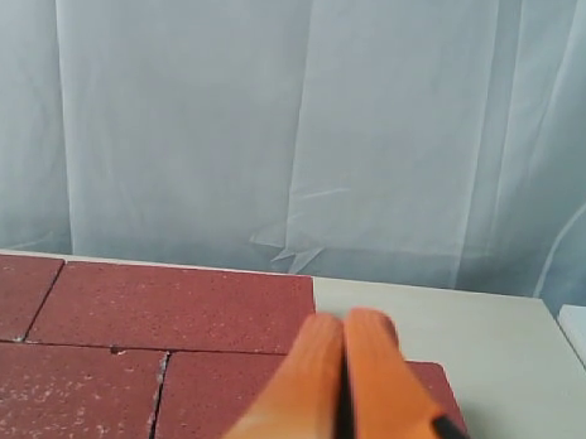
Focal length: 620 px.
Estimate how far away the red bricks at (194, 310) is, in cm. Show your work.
Physical size ~ 22.3 cm
Endpoints: (45, 301), (304, 317)
Apparent size = sqrt((304 - 45)**2 + (317 - 301)**2) = 259 px
Depth = focal length * physical size / apparent size = 620 * 22.3 / 259 = 53.4 cm
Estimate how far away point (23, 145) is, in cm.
67.9
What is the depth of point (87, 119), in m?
0.671
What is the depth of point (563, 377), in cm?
64.8
